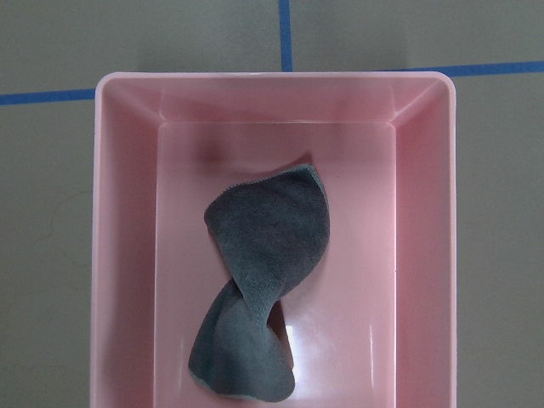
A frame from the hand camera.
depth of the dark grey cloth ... 0.303 m
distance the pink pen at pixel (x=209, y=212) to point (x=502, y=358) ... Not in frame
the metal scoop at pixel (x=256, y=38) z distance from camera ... Not visible
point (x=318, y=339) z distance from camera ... 0.363 m
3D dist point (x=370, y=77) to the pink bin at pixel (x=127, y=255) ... 0.228 m
